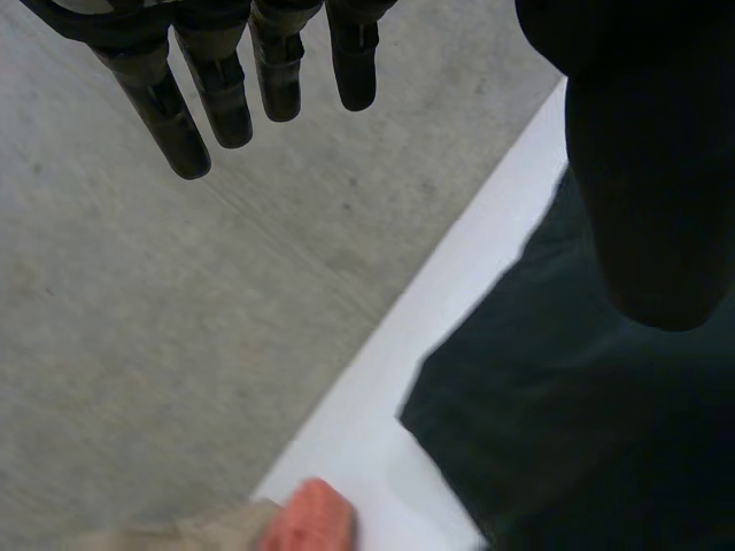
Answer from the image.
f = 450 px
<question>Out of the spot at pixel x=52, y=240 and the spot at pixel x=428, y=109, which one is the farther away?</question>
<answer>That's the spot at pixel x=428, y=109.</answer>
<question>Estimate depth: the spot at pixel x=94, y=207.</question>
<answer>Looks like 587 mm.</answer>
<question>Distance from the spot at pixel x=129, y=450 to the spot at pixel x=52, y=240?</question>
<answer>Straight line: 290 mm.</answer>
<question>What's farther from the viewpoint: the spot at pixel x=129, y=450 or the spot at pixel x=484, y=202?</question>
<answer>The spot at pixel x=484, y=202 is deeper.</answer>
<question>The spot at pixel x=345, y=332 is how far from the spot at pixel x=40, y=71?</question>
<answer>approx 530 mm</answer>
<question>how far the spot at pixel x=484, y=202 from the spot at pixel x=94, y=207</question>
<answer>approx 542 mm</answer>
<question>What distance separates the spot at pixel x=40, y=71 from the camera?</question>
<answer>Approximately 575 mm.</answer>
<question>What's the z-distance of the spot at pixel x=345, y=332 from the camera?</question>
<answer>Looks like 679 mm.</answer>
